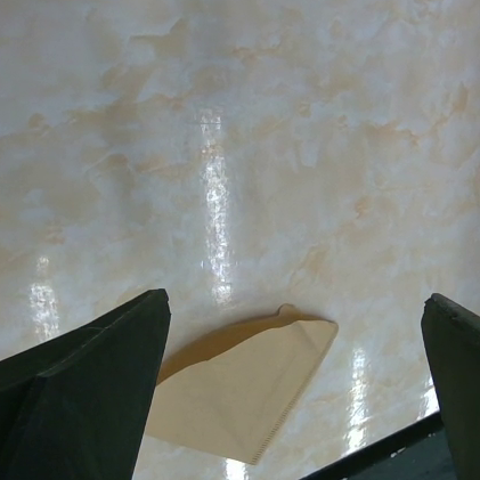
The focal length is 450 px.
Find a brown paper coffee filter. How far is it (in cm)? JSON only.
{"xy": [227, 392], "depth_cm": 27.0}
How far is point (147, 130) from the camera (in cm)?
21.7
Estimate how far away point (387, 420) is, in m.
0.378
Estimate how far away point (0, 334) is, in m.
0.207
